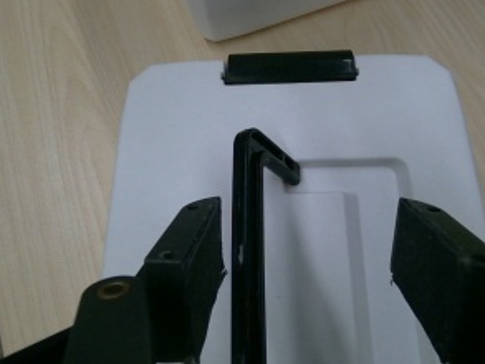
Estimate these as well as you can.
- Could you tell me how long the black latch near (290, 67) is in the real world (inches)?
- Roughly 2.7 in.
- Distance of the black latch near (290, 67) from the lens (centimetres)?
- Approximately 18.7 cm.
